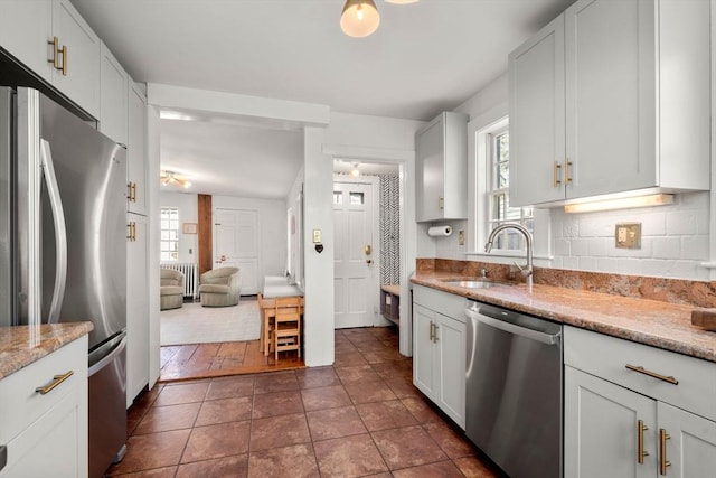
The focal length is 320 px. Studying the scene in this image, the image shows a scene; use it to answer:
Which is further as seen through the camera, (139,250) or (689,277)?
(139,250)

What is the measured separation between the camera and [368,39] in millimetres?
2033

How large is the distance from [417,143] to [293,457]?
113 inches

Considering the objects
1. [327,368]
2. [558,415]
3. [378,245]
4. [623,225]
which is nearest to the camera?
[558,415]

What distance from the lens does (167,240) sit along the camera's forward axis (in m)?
7.33

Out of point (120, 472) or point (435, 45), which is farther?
point (435, 45)

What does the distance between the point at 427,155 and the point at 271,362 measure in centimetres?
256

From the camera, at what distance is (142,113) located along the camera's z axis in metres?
2.54

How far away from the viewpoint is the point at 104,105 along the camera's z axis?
1.96 metres

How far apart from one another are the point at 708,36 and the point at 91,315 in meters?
2.91

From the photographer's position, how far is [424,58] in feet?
7.37

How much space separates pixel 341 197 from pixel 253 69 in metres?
2.33

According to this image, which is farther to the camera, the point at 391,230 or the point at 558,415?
the point at 391,230

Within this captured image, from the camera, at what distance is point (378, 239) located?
15.2ft

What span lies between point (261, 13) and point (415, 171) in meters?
2.03

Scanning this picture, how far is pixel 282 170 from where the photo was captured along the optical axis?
516 cm

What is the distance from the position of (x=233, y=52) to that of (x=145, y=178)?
1.22 meters

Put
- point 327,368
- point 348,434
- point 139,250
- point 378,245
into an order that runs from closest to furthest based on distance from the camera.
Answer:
1. point 348,434
2. point 139,250
3. point 327,368
4. point 378,245

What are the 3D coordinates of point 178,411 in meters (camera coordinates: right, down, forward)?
(-1.27, 1.22, 2.25)

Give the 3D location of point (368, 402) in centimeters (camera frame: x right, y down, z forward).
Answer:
(8, 122, 238)

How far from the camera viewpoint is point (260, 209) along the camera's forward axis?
7.95m

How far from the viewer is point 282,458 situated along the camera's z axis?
176 cm

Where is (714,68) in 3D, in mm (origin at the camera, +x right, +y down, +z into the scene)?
(1417, -676, 1266)
